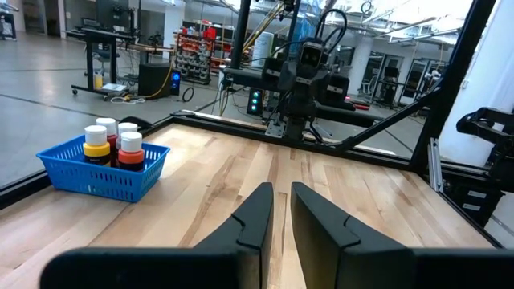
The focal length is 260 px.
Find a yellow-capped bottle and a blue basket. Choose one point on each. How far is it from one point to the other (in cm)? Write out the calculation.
Yellow-capped bottle: pixel (97, 147), depth ≈ 36.6 cm
Blue basket: pixel (79, 177), depth ≈ 36.4 cm
Gap in the image plane ≈ 4.9 cm
Depth gap = 36.6 − 36.4 = 0.2 cm
Distance = √(gap in the image plane² + depth gap²) = √(4.9² + 0.2²) = 4.9 cm
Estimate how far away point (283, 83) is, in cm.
55.6
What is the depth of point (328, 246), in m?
0.07
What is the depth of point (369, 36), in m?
4.74
